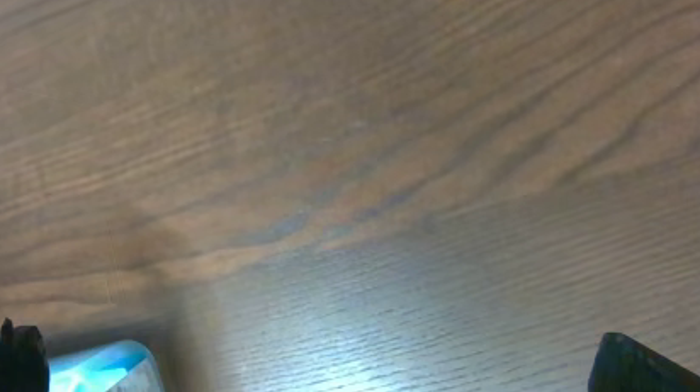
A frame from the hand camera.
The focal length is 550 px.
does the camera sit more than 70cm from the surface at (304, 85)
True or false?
false
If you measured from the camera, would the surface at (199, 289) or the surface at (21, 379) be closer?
the surface at (21, 379)
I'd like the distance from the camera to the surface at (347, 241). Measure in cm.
32.8cm
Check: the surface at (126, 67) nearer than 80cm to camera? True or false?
true
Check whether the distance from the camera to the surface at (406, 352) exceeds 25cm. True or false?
true
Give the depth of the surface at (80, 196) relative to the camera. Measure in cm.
35.9cm
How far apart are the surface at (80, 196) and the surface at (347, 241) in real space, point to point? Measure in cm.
18.4cm
